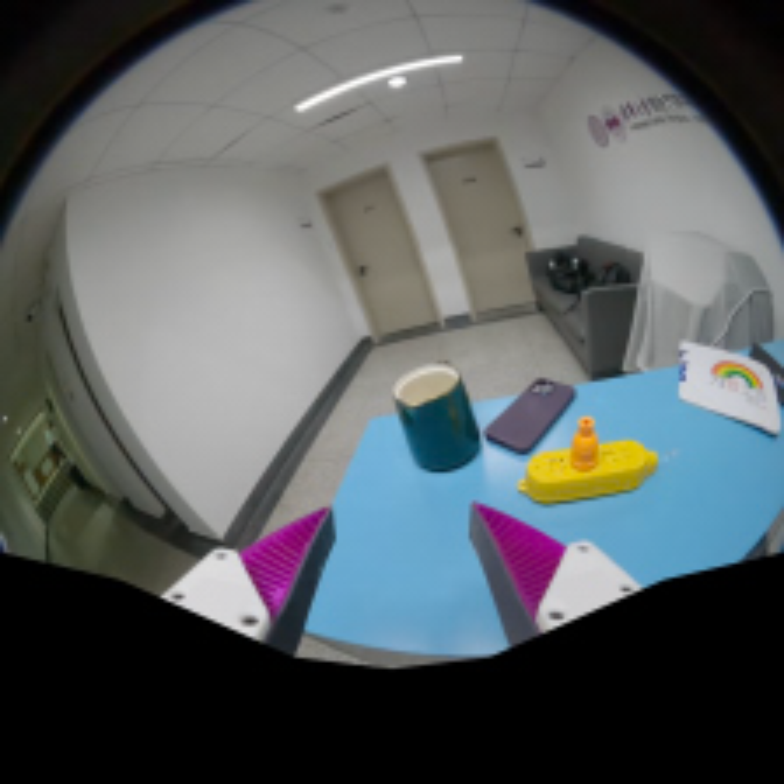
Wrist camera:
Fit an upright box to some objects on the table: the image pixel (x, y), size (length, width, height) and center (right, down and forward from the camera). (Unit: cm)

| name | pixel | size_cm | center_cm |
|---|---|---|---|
| yellow plastic toy | [589, 467] | [17.8, 4.9, 6.8] | [22.3, 8.0, 27.1] |

